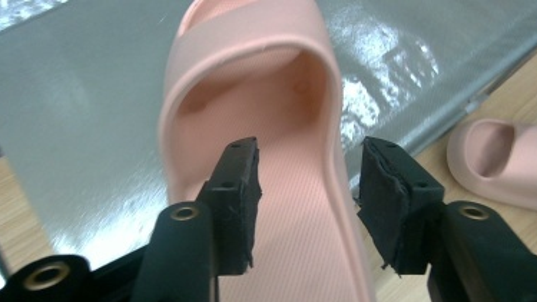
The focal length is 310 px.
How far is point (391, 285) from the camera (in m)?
0.343
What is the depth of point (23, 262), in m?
0.341
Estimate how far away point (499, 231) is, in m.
0.068
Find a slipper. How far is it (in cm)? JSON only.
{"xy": [521, 163], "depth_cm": 33.4}
